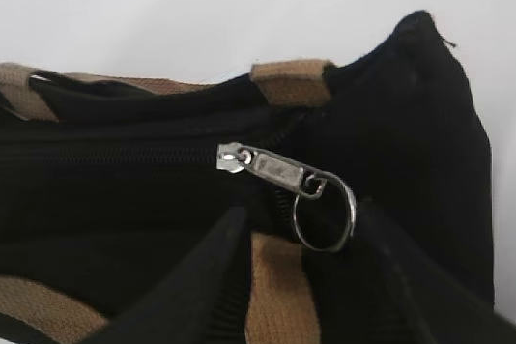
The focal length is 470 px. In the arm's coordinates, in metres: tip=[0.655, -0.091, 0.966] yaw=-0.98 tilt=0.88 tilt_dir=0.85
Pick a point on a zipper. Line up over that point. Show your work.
Zipper: at (113, 152)
Going straight down, the gripper lands at: (311, 250)
Gap right in the image ≈ -0.056 m
Gap up in the image ≈ 0.031 m
Image right, in the arm's axes = (cos(yaw), sin(yaw)) = (cos(-0.98), sin(-0.98)) = (0.557, -0.830)
Image up, in the arm's axes = (-sin(yaw), cos(yaw)) = (0.830, 0.557)
Move = gap right × image right + gap up × image up = -0.056 × (0.557, -0.830) + 0.031 × (0.830, 0.557) = (-0.005, 0.064) m
Target = tip + move = (0.655, -0.091) + (-0.005, 0.064) = (0.650, -0.027) m
Length of the move = √((-0.005)² + 0.064²) = 0.064 m
Already lined up (within 0.02 m)? 0.064 ≥ 0.02, so no
